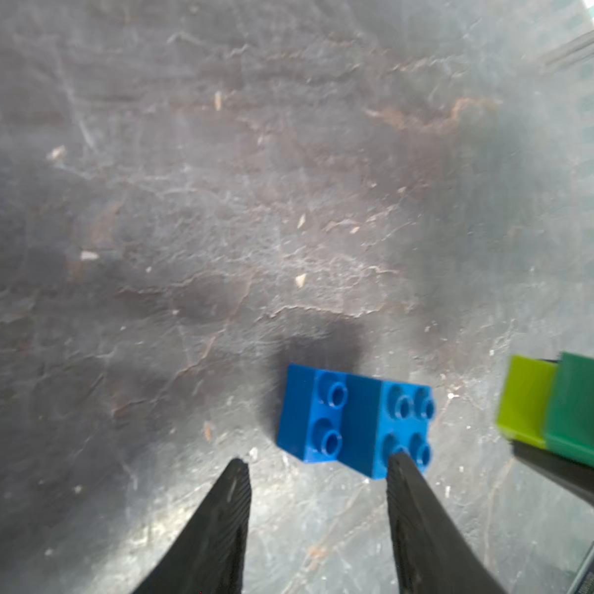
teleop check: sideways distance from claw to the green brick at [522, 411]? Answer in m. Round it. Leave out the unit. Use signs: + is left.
-0.09
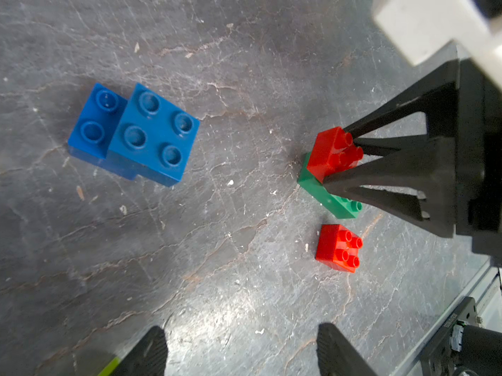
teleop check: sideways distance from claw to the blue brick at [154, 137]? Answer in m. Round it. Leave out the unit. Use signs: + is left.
0.04
